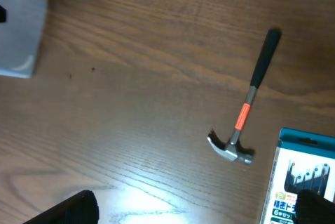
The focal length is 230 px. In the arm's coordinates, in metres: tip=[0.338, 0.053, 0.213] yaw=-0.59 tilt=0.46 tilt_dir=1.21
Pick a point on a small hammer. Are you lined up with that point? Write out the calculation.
Small hammer: at (247, 105)
Going straight down, the gripper lands at: (210, 153)
Error right in the picture ≈ 0.048 m
Error up in the picture ≈ 0.066 m
Picture right, in the arm's axes = (cos(yaw), sin(yaw)) = (cos(-0.59), sin(-0.59)) = (0.831, -0.556)
Picture up, in the arm's axes = (-sin(yaw), cos(yaw)) = (0.556, 0.831)
Move = error right * picture right + error up * picture up = 0.048 * (0.831, -0.556) + 0.066 * (0.556, 0.831) = (0.077, 0.028) m
New position = tip + move = (0.338, 0.053) + (0.077, 0.028) = (0.415, 0.081) m
Distance to move = sqrt(0.077^2 + 0.028^2) = 0.082 m
Lined up (within 0.02 m)? 0.082 >= 0.02, so no
